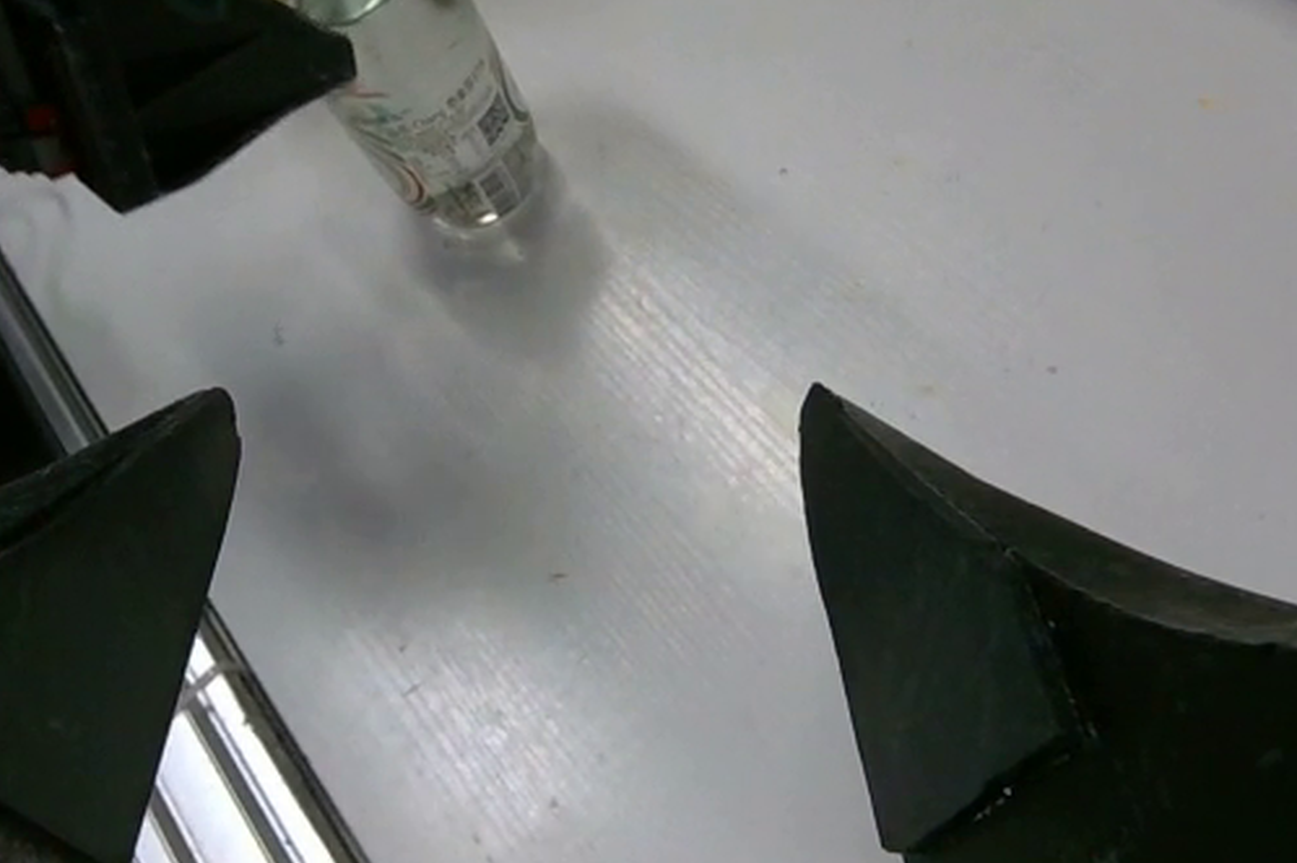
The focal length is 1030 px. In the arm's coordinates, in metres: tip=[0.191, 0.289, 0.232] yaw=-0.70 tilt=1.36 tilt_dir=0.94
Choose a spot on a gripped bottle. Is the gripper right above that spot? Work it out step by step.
Gripped bottle: pixel (432, 107)
Where the gripper would land: (736, 642)
Error right in the image: about -0.080 m
Error up in the image: about 0.168 m
Image right, in the arm's axes = (cos(yaw), sin(yaw)) = (cos(-0.70), sin(-0.70)) = (0.765, -0.644)
Image up, in the arm's axes = (-sin(yaw), cos(yaw)) = (0.644, 0.765)
Move = error right * image right + error up * image up = -0.080 * (0.765, -0.644) + 0.168 * (0.644, 0.765) = (0.047, 0.180) m
Target = tip + move = (0.191, 0.289) + (0.047, 0.180) = (0.238, 0.469) m
Length of the move = sqrt(0.047^2 + 0.180^2) = 0.186 m
Lined up (within 0.02 m)? 0.186 >= 0.02, so no
